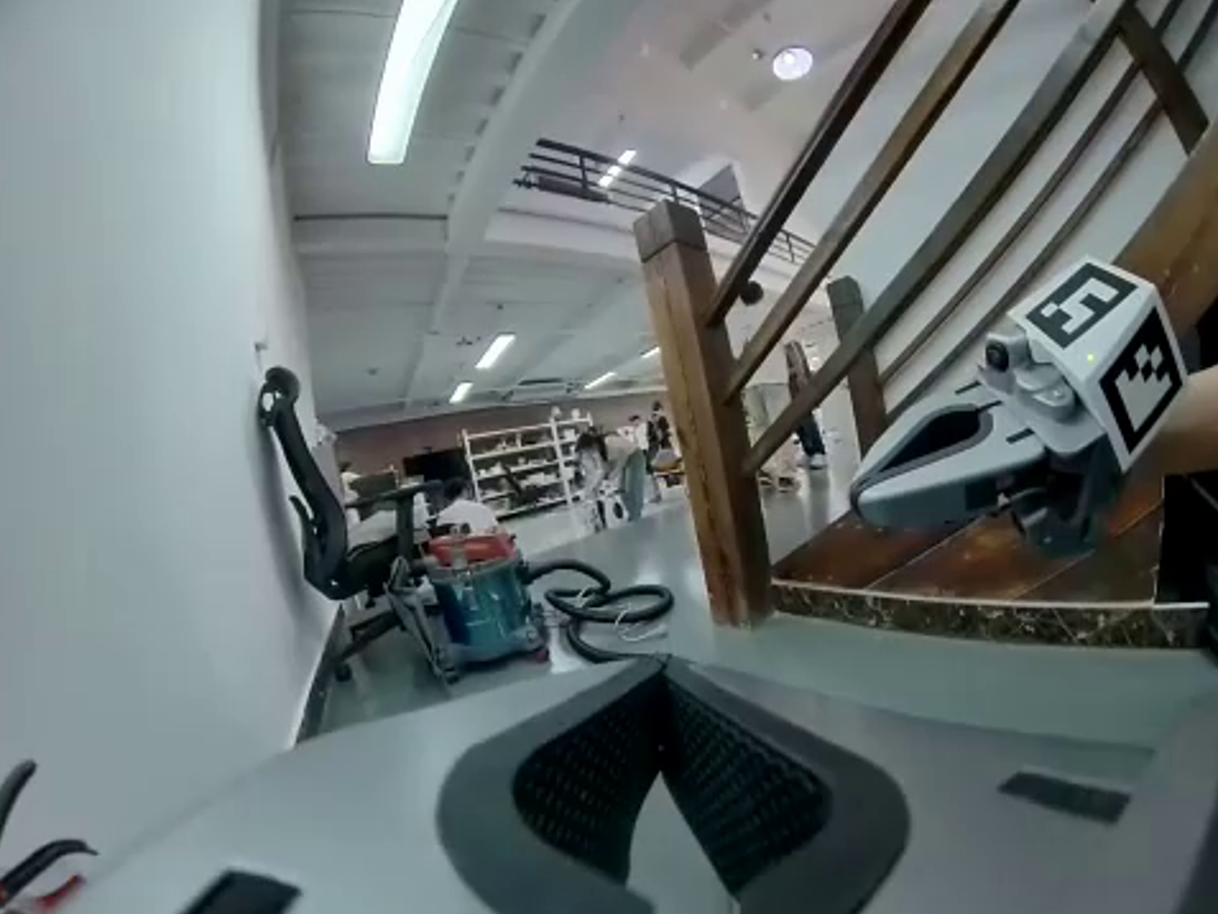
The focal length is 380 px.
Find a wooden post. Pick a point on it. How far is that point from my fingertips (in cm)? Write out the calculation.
Where the fingertips would meet: at (687, 657), depth ≈ 11.0 cm
Wooden post: at (677, 271), depth ≈ 102.3 cm
Forward = object depth - fingertip depth = 102.3 - 11.0 = 91.3 cm
Right of the fingertips ≈ 4.1 cm
Down from the fingertips ≈ -65.4 cm
Total distance = sqrt(forward^2 + right^2 + down^2) = sqrt(91.3^2 + 4.1^2 + (-65.4)^2) = 112.4 cm
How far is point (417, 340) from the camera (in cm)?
423.6
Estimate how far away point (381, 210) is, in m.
2.05
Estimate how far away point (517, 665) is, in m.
1.16
